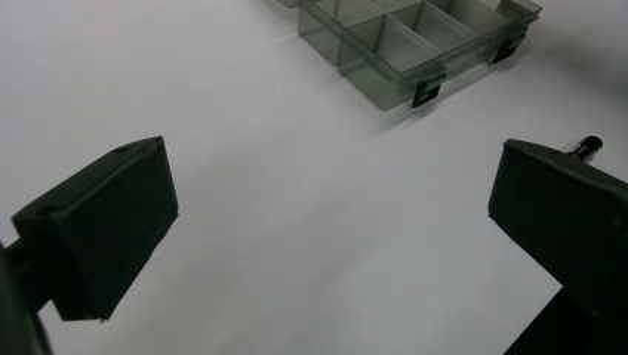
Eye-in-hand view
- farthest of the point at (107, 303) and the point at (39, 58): The point at (39, 58)
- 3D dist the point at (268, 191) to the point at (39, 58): 220 millimetres
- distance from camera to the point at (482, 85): 298 millimetres
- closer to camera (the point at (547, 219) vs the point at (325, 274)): The point at (547, 219)
